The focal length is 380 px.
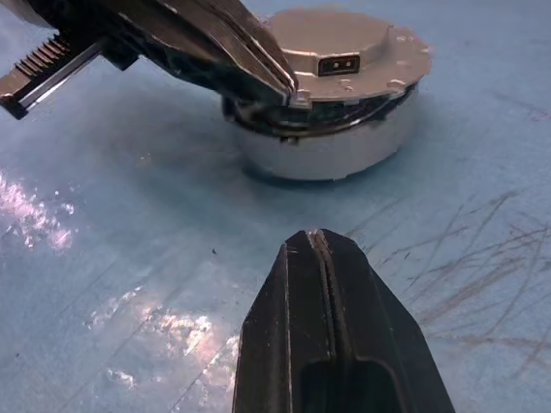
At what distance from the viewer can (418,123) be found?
0.200 metres

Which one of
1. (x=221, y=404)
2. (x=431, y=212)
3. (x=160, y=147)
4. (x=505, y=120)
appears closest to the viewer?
(x=221, y=404)

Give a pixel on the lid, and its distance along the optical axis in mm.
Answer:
(336, 47), 152 mm

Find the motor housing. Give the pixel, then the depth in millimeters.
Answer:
(336,149), 160 millimeters

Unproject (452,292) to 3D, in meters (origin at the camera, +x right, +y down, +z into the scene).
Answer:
(0.065, 0.031, 0.141)

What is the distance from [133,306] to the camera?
0.158 metres

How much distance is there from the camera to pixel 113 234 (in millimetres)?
185

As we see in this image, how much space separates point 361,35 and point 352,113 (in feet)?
0.120

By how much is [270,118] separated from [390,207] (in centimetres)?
6.5

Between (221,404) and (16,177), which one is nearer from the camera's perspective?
(221,404)

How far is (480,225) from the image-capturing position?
0.512 ft

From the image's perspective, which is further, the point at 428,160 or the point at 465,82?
the point at 465,82

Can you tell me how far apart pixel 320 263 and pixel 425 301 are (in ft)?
0.253

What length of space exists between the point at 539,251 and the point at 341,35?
0.115 metres

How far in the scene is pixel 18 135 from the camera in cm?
25.8

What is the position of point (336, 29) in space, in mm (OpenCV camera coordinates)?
(26, -77, 165)

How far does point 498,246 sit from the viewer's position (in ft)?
0.488

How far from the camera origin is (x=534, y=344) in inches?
4.94

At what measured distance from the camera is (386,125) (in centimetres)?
16.1
